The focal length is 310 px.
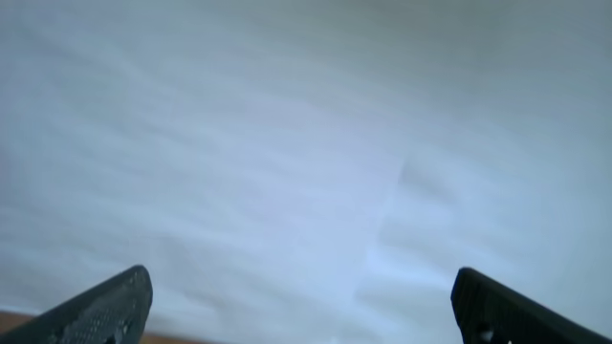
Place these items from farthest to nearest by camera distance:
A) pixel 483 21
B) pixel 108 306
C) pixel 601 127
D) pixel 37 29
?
pixel 601 127, pixel 483 21, pixel 37 29, pixel 108 306

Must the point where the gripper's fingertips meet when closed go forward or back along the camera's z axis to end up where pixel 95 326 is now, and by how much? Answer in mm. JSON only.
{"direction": "back", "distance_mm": 20}

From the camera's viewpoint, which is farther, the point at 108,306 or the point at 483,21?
the point at 483,21

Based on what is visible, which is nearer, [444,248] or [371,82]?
[371,82]

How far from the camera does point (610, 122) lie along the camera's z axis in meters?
0.59

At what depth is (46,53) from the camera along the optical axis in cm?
46.8

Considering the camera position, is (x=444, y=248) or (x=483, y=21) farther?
(x=444, y=248)

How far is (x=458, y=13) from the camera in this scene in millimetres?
515

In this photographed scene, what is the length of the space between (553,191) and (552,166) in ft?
0.18

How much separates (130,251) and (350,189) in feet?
1.38

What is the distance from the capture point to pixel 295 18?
1.615 feet

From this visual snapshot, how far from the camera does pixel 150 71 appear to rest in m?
0.49

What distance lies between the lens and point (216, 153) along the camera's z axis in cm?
53.3

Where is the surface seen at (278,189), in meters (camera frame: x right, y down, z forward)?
(-0.037, 0.031, 0.561)

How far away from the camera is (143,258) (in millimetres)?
570

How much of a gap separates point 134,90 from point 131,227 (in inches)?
9.50

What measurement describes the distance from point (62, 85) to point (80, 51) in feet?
0.20

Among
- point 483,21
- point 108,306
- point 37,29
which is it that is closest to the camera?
point 108,306

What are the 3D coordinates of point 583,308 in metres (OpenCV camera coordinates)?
(0.653, 0.311, 0.707)

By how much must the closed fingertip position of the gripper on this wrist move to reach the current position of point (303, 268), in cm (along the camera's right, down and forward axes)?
(0.8, 15.3, 51.1)

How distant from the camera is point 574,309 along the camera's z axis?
705 millimetres

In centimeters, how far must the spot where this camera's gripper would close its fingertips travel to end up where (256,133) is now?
45.3

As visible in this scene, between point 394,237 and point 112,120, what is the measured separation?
548 millimetres

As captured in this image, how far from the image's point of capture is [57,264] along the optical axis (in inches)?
21.93

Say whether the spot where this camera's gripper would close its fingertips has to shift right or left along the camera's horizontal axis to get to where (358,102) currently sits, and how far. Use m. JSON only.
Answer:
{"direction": "right", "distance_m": 0.102}

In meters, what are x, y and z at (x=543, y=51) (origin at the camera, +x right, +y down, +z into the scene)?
(0.434, -0.216, 0.545)

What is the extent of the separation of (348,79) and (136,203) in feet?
1.40
